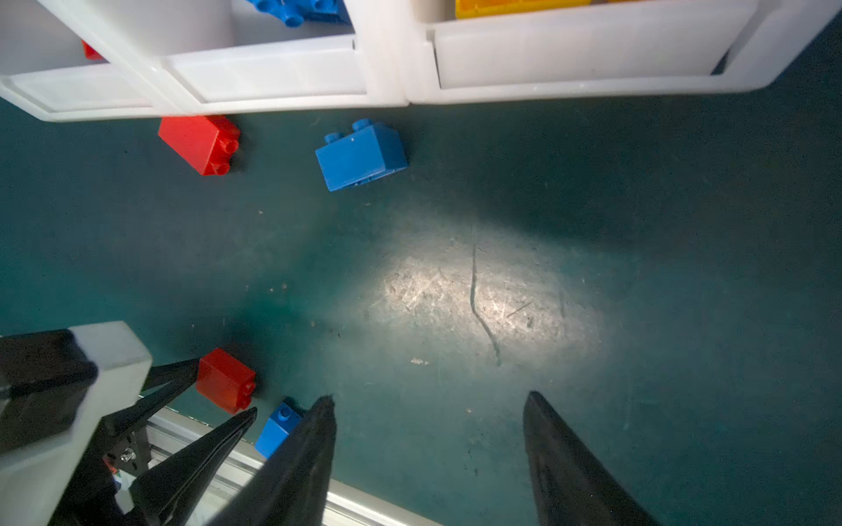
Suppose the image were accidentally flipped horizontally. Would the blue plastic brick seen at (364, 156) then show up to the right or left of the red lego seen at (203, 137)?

left

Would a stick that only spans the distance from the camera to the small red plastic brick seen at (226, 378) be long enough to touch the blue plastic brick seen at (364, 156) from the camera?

yes

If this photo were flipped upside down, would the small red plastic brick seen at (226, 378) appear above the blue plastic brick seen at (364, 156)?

yes

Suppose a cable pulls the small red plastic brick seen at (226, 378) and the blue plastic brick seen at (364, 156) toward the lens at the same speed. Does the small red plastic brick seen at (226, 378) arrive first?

no

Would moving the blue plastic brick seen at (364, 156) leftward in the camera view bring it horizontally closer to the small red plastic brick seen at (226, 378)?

yes

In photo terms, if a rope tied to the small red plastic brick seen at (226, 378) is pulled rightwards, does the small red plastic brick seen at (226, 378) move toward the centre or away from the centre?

toward the centre

